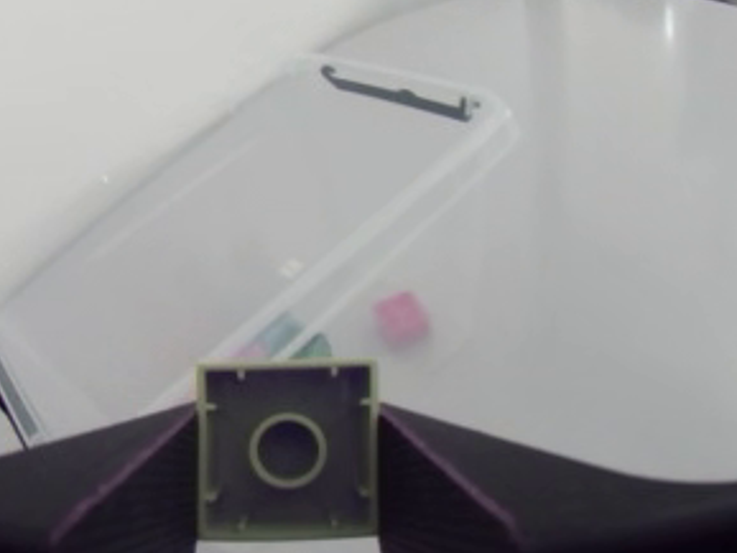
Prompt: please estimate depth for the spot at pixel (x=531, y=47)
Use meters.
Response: 0.667 m

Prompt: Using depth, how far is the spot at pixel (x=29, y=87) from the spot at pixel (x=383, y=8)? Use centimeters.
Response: 49.9 cm

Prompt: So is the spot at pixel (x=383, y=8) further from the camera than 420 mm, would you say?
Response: Yes

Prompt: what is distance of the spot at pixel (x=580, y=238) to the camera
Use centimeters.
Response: 45.5 cm

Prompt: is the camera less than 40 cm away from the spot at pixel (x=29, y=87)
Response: No

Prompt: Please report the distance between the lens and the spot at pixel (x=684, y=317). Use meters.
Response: 0.394 m

